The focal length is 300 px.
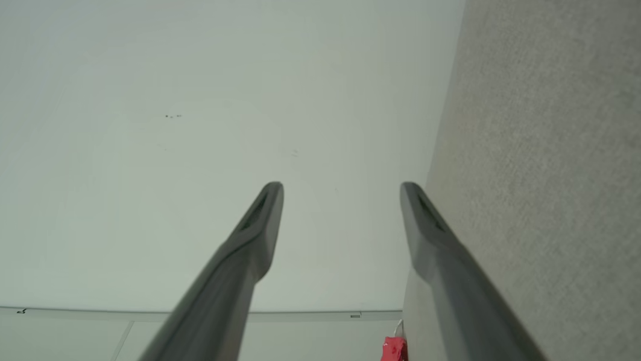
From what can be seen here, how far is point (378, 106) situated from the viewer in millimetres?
582

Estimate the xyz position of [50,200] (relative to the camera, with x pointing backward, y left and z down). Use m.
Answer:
(-0.799, 0.717, 0.052)

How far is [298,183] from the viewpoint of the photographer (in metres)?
0.716

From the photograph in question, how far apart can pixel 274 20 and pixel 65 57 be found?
1.379 feet

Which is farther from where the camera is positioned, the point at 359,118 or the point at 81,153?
the point at 81,153

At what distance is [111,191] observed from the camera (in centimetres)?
76.8

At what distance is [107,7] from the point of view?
1.690 feet

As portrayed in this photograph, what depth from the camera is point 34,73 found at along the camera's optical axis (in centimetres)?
59.3

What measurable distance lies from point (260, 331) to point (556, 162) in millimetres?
1066

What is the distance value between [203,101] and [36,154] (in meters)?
0.463

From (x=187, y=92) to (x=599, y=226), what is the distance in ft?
2.121

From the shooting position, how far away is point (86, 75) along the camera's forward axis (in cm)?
59.0

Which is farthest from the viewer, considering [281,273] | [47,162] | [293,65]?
[281,273]

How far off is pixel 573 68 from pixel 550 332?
6.28 inches

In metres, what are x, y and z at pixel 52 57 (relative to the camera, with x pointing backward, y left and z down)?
(-0.572, 0.520, -0.238)

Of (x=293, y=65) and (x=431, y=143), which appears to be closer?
(x=293, y=65)

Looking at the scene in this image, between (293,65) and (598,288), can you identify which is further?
(293,65)

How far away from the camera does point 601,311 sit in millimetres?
137

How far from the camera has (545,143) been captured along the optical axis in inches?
6.85

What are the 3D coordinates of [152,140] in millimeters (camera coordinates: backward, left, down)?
(-671, 374, -90)

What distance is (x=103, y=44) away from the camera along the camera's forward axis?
553 millimetres

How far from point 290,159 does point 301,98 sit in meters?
0.149

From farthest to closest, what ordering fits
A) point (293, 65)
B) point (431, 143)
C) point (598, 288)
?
1. point (431, 143)
2. point (293, 65)
3. point (598, 288)
